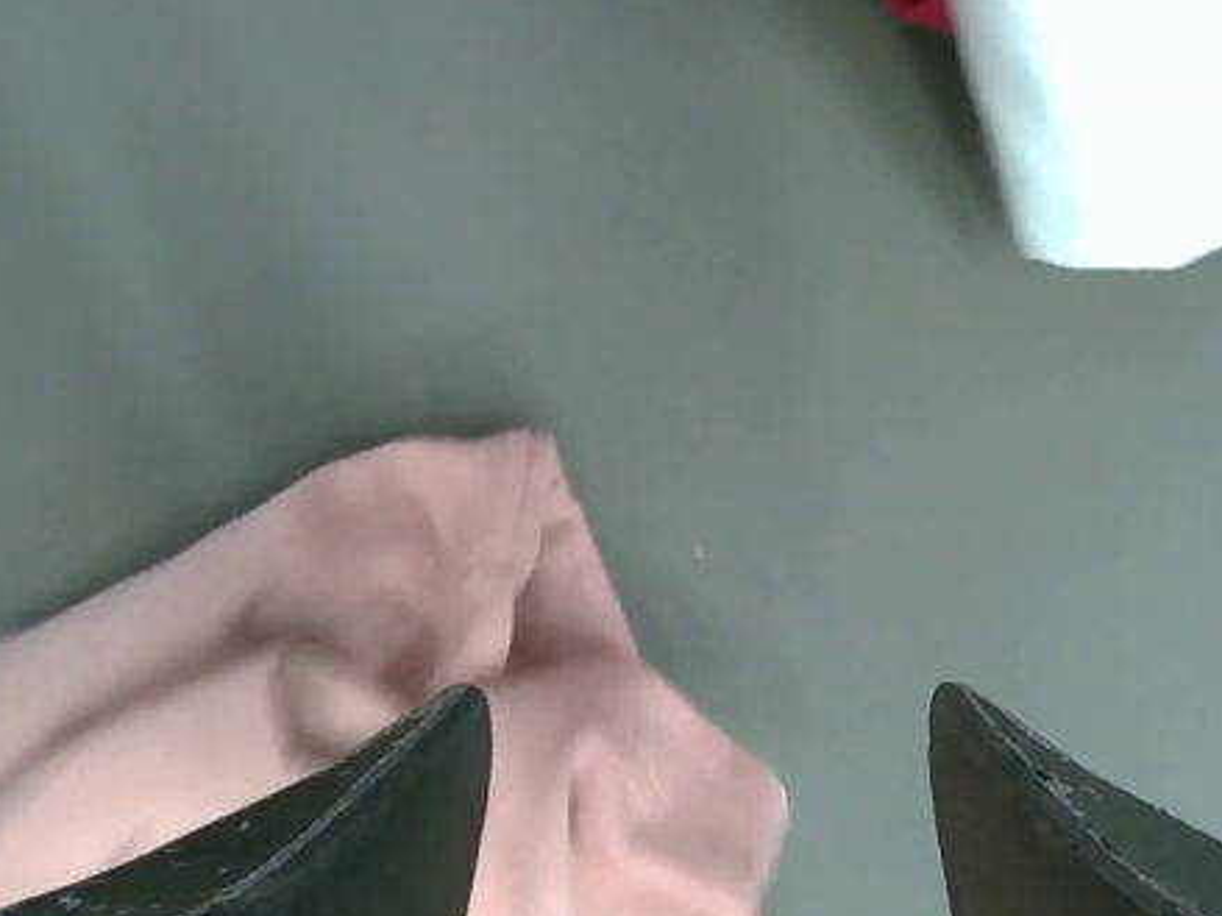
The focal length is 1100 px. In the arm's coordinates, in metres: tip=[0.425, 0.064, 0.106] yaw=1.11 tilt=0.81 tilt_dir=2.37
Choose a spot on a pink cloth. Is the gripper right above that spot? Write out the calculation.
Pink cloth: pixel (421, 566)
Spot straight below the gripper: (592, 617)
Gap right in the picture ≈ -0.034 m
Gap up in the picture ≈ 0.013 m
Picture right, in the arm's axes = (cos(yaw), sin(yaw)) = (cos(1.11), sin(1.11)) = (0.445, 0.896)
Picture up, in the arm's axes = (-sin(yaw), cos(yaw)) = (-0.896, 0.445)
Move = gap right * picture right + gap up * picture up = -0.034 * (0.445, 0.896) + 0.013 * (-0.896, 0.445) = (-0.027, -0.025) m
Goal = tip + move = (0.425, 0.064) + (-0.027, -0.025) = (0.398, 0.039) m
Length of the move = sqrt((-0.027)^2 + (-0.025)^2) = 0.037 m
Lined up (within 0.02 m)? 0.037 >= 0.02, so no
